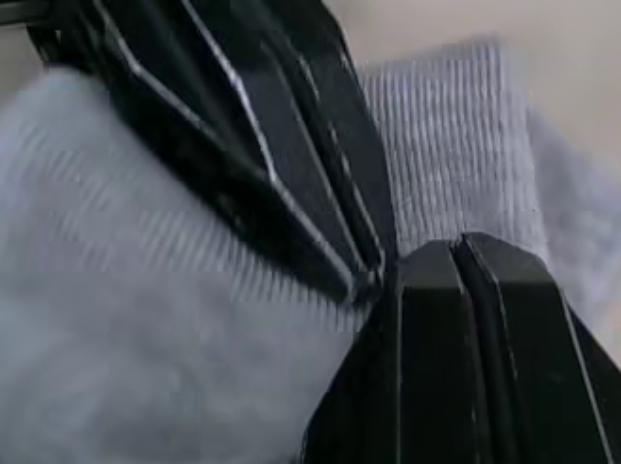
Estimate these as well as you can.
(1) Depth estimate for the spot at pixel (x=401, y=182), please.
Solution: approx. 11.4 cm
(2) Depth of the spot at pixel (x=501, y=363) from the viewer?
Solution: approx. 6.3 cm
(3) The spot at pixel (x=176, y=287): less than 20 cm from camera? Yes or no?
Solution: yes
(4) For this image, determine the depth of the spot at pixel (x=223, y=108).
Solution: approx. 10.0 cm
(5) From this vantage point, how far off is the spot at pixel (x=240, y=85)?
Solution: approx. 10.0 cm
